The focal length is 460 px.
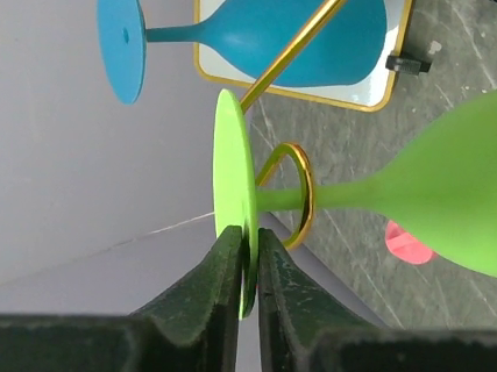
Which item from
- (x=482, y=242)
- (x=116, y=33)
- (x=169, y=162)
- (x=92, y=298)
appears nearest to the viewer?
(x=482, y=242)

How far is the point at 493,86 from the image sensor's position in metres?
0.372

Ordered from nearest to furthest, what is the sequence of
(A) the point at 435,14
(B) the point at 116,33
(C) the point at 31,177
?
(B) the point at 116,33 < (A) the point at 435,14 < (C) the point at 31,177

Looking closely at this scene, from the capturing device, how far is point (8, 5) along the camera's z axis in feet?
1.462

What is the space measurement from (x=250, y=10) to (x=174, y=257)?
46.1 cm

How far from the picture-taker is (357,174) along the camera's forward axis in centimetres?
53.3

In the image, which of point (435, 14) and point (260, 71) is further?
point (435, 14)

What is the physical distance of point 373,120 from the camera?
0.490 m

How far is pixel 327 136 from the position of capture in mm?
561

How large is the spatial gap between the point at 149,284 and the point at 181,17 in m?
0.349

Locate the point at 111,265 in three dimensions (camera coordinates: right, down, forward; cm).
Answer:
(-19.2, 11.2, 64.1)

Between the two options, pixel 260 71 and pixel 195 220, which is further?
pixel 195 220

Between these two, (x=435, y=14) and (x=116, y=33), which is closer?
(x=116, y=33)

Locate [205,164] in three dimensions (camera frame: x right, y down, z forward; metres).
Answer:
(-0.066, -0.033, 0.698)

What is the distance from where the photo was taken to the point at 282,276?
3.99 inches

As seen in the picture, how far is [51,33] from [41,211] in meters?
0.227

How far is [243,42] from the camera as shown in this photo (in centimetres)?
27.3

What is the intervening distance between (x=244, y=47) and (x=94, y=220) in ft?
1.440

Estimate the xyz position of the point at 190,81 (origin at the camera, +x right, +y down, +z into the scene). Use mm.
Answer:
(-77, -139, 607)

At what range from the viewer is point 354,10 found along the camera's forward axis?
281 millimetres

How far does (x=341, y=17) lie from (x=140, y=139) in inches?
15.44

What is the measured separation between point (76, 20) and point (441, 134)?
0.445 m

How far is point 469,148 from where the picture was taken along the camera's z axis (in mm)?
151
